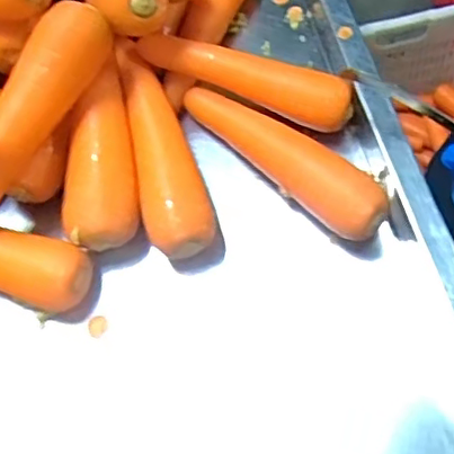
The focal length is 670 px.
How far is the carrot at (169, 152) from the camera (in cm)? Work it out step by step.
Endpoints: (120, 40), (193, 257)
True size ≈ 16.9 cm
Apparent size = sqrt((193 - 120)^2 + (257 - 40)^2) = 229 px
Distance = focal length * true size / apparent size = 670 * 16.9 / 229 = 49.4 cm
